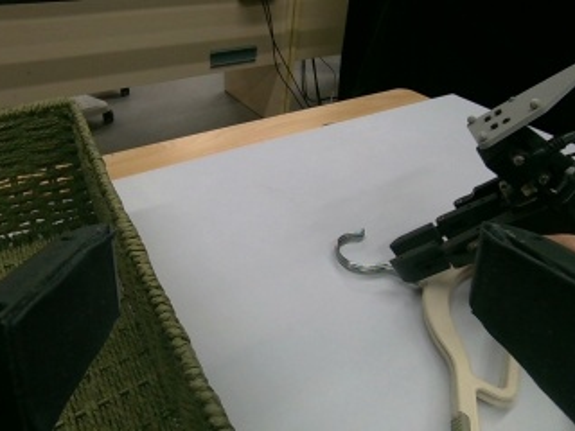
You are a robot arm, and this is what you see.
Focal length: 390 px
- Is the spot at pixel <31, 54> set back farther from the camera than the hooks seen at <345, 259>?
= yes
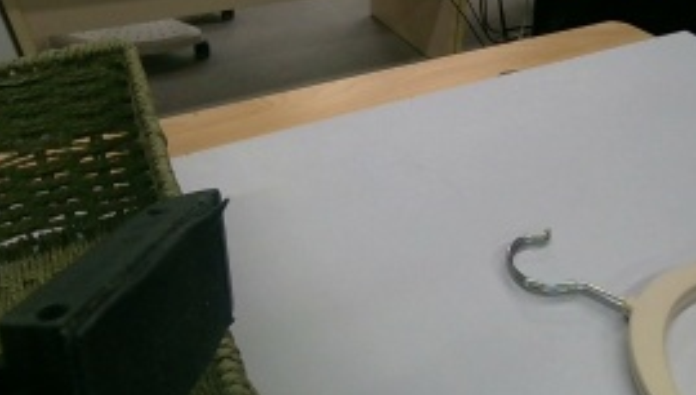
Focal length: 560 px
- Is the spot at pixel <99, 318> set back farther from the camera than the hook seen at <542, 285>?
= no
